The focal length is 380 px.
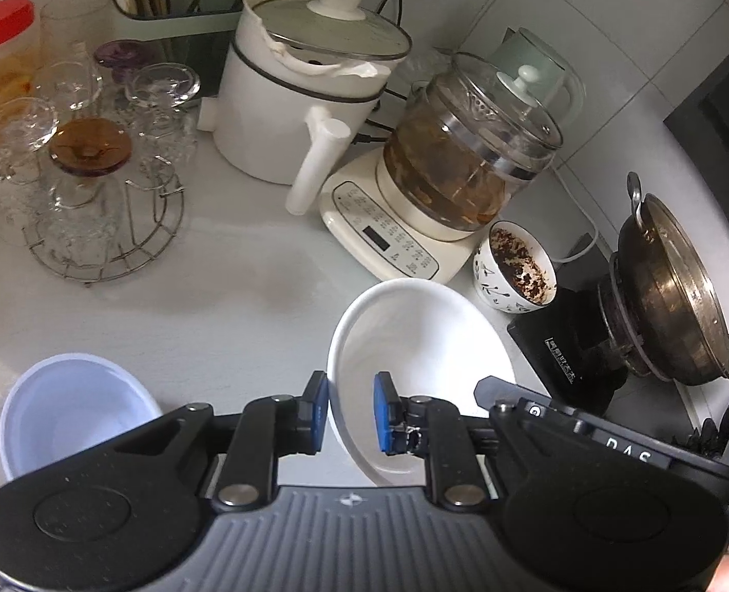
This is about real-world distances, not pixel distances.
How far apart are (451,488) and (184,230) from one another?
34.2 cm

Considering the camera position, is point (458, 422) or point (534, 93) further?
point (534, 93)

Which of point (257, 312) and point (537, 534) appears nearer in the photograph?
point (537, 534)

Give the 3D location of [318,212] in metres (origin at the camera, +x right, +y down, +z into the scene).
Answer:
(-0.051, -0.092, 0.417)

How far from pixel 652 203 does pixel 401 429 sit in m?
0.65

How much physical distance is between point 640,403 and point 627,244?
0.31m

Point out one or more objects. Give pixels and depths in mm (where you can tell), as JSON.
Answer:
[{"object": "black hob", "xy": [570, 360], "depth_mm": 486}, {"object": "white bowl", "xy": [421, 349], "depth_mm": 207}, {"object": "metal wok", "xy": [672, 288], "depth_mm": 392}, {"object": "white electric pot", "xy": [313, 98], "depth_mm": 306}, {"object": "patterned bowl", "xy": [516, 272]}, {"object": "pale blue bowl", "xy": [72, 416], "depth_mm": 216}]

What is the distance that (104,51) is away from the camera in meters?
0.22

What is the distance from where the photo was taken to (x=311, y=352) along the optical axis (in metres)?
0.34

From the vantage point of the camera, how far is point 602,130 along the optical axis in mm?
675

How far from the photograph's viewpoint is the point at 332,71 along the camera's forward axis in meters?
0.28

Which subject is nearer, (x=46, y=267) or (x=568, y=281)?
(x=46, y=267)

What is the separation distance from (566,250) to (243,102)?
0.59m

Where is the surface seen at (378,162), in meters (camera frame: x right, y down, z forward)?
(0.017, -0.163, 0.452)

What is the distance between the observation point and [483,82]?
1.000 ft

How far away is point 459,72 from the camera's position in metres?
0.30

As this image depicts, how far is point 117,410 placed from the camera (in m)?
0.23

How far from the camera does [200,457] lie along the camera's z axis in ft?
0.25
